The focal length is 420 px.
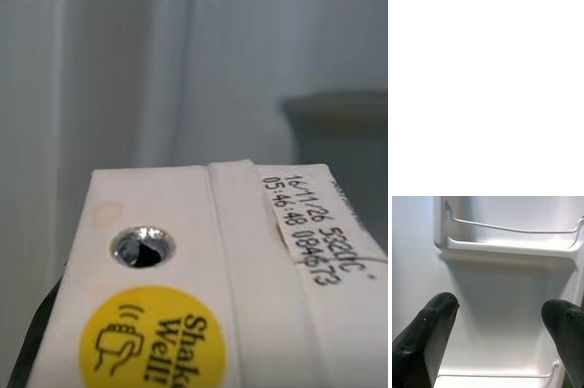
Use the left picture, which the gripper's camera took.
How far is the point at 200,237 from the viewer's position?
66 millimetres

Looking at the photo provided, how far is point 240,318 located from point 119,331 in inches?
0.68

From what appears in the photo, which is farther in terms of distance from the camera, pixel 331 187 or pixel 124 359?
pixel 331 187

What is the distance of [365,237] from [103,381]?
4.6cm

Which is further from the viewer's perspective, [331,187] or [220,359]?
[331,187]

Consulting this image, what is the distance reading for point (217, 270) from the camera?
0.062 m

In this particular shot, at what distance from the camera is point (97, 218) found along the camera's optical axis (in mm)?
70

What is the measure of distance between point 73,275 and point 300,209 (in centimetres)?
3.9

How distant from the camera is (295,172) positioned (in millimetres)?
83

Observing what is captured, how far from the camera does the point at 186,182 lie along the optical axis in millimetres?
77

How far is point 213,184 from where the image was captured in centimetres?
7.7

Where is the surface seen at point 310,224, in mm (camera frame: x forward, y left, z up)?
(70, -19, -5)

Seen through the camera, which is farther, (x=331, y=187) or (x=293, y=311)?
(x=331, y=187)

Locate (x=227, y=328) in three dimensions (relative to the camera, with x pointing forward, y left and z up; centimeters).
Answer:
(6.0, -0.5, -1.9)

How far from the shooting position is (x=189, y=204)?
0.072m

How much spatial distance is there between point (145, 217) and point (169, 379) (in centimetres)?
2.5

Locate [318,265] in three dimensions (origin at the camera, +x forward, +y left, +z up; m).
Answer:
(0.063, -0.018, -0.011)

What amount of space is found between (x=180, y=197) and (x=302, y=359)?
1.24 inches

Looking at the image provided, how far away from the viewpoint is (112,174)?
8.1 cm

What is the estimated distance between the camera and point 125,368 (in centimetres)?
5.8
